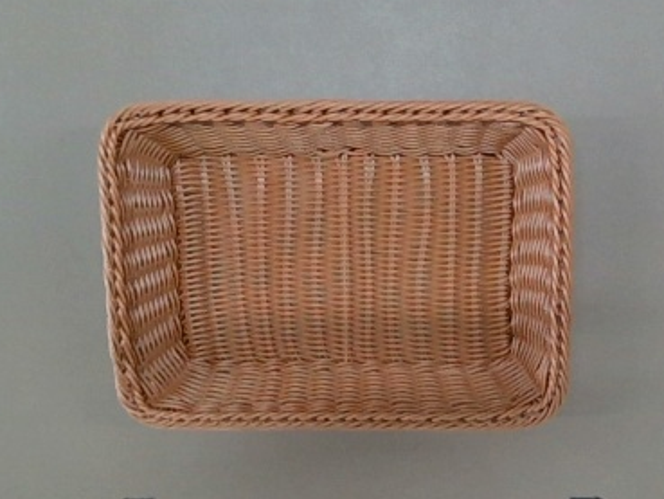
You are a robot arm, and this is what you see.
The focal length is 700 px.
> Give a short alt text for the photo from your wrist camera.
Woven basket on a grey surface, from above
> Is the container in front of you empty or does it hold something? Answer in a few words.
It is empty
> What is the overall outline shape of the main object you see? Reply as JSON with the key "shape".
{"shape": "rounded rectangle"}
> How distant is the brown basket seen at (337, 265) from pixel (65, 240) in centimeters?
22.7 cm.
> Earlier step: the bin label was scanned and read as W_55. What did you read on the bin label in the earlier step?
The bin label was read as W_55.
